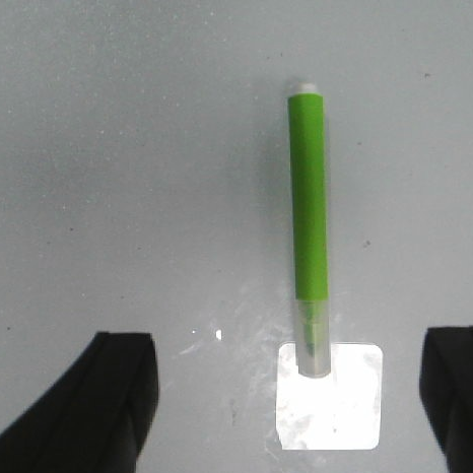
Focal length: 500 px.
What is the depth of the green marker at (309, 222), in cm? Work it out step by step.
Actual size ≈ 13.9 cm
Edges: (305, 83), (314, 376)
Apparent size = sqrt((314 - 305)^2 + (376 - 83)^2) = 293 px
Depth = focal length * actual size / apparent size = 500 * 13.9 / 293 = 23.7 cm
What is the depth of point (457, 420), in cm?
9.1
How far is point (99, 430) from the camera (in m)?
0.078
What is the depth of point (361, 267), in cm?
24.1
